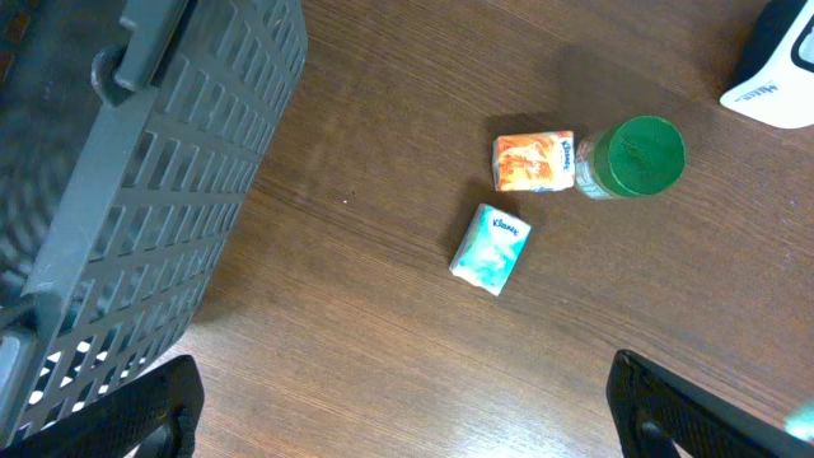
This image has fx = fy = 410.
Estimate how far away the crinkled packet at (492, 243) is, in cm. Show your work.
Actual size ≈ 7.5 cm
Opposite edges: (472, 284), (508, 213)
Size in pixels = sqrt((508 - 472)^2 + (284 - 213)^2) = 80 px
Depth = focal length * actual size / size in pixels = 410 * 7.5 / 80 = 38.4 cm
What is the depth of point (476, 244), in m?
0.390
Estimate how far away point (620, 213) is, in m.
0.424
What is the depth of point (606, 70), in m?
0.419
